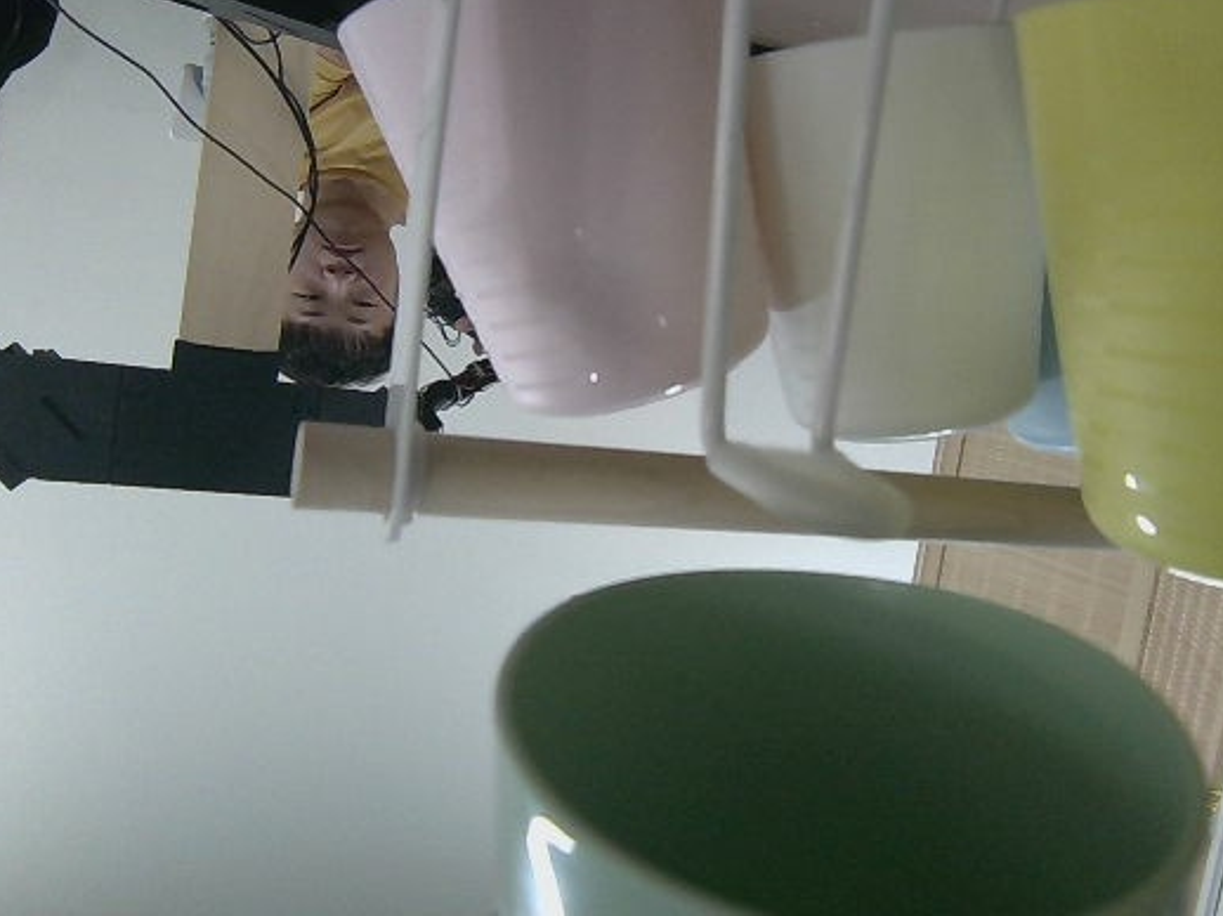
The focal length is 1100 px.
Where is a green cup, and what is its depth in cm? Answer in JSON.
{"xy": [740, 740], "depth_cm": 16.5}
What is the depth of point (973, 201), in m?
0.218
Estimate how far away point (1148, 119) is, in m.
0.140
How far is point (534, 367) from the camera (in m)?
0.210
